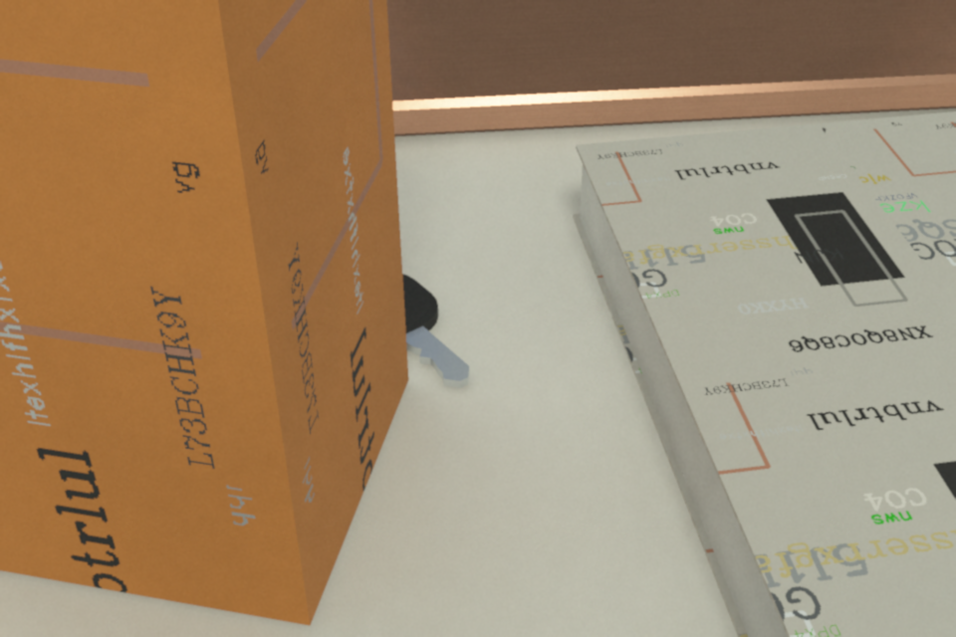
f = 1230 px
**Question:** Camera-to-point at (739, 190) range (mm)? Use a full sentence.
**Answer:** Seen from the camera, the point at (739, 190) lies at a depth of 305 millimetres.

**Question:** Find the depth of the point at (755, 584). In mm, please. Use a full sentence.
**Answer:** The camera sees the point at (755, 584) at a depth of 219 millimetres.

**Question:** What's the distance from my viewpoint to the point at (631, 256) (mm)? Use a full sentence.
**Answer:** In camera coordinates, the point at (631, 256) has a depth of 283 millimetres.

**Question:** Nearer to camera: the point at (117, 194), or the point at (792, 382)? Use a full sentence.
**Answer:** Of the point at (117, 194) and the point at (792, 382), the shallower in depth is the point at (117, 194).

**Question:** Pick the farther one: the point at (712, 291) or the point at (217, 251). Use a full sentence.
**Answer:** Checking the point at (712, 291) against the point at (217, 251), the farther from the camera turns out to be the point at (712, 291).

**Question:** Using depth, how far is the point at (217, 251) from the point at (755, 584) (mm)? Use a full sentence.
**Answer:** The distance from the point at (217, 251) to the point at (755, 584) is 112 millimetres.

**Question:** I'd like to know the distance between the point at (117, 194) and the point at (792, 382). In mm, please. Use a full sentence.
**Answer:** The direct distance between the point at (117, 194) and the point at (792, 382) works out to 139 millimetres.

